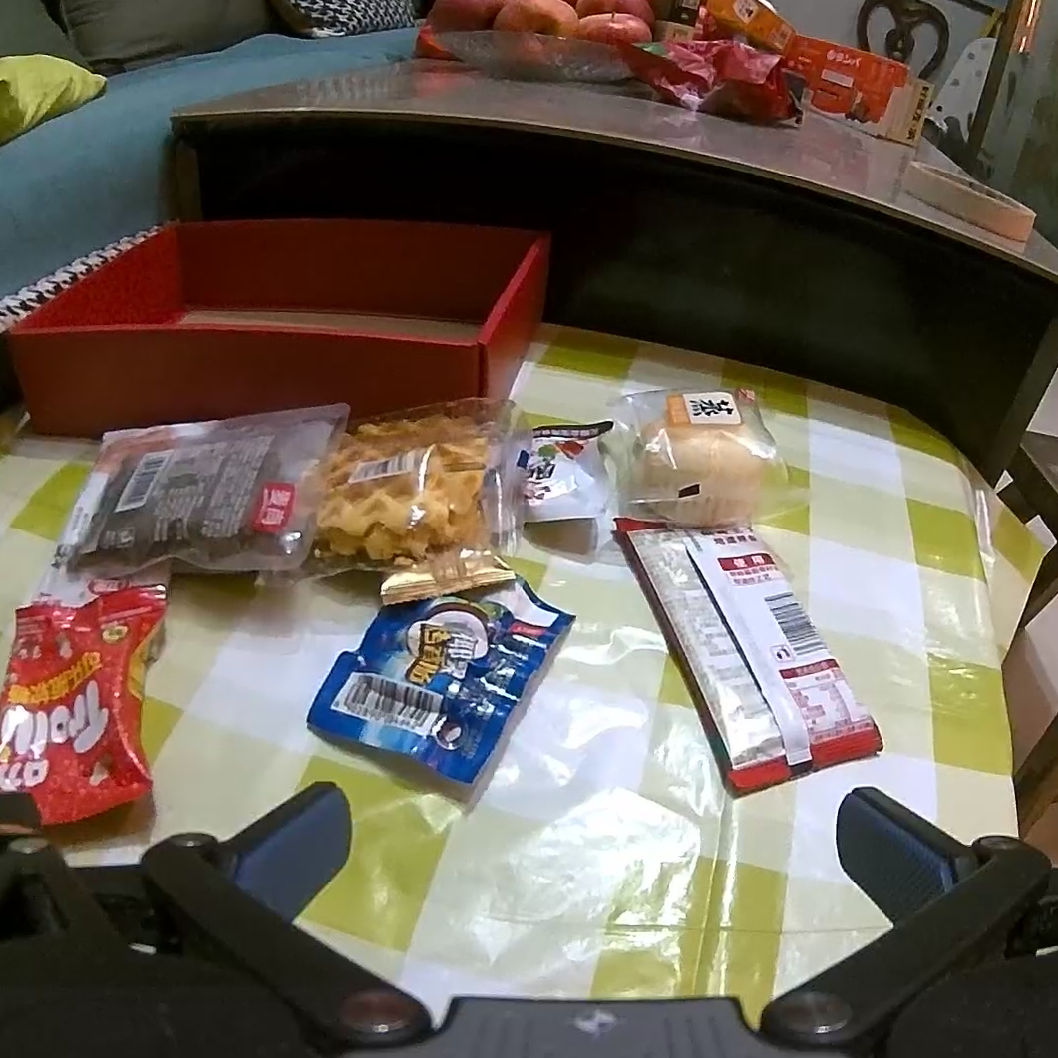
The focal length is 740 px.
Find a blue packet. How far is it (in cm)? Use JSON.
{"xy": [434, 684], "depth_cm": 24.5}
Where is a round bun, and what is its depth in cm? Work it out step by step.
Pixel: (711, 459)
Edges: (640, 471), (763, 481)
Size in pixels = √((763 − 640)² + (481 − 471)²) = 123 px
Physical size ≈ 5.4 cm
Depth = focal length × physical size ÷ size in pixels = 740 × 5.4 ÷ 123 = 32.5 cm
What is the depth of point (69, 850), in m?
0.20
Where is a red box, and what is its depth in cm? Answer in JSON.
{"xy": [135, 360], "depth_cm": 31.1}
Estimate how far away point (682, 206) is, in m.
0.40
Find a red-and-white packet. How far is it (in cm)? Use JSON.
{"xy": [772, 693], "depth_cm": 26.6}
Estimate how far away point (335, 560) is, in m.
0.28
